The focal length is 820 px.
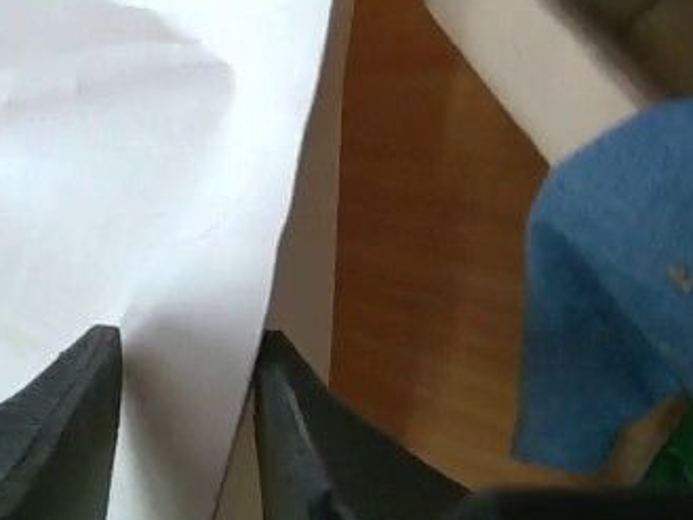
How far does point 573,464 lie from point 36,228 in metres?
0.157

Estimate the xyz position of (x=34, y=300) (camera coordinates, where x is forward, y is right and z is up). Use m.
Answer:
(0.226, -0.090, -0.012)

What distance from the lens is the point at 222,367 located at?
0.152m

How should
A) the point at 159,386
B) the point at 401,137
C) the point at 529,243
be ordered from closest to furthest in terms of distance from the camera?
1. the point at 529,243
2. the point at 159,386
3. the point at 401,137

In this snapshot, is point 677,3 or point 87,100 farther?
point 87,100

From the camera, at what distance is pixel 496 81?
0.131 meters

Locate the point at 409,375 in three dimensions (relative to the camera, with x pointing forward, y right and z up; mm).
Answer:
(199, 14, -27)

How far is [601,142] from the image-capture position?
0.120 metres

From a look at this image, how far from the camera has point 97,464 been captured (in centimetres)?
10.6

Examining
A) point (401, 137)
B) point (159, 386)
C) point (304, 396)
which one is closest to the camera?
point (304, 396)

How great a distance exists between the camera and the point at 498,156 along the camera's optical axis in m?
0.188

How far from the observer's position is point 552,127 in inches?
4.94

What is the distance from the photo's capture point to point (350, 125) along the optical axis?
0.690 feet

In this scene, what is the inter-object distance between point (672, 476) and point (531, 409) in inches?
1.22

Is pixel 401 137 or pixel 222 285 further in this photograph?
pixel 401 137

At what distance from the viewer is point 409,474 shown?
84mm

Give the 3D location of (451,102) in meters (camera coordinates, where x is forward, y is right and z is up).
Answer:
(0.195, 0.024, 0.037)

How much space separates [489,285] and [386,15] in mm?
72

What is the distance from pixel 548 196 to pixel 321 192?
0.082m

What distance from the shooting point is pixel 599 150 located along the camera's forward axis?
0.120 meters

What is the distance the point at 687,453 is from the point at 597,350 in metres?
0.034

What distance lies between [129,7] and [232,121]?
5.8 centimetres

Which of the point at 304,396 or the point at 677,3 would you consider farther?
the point at 677,3
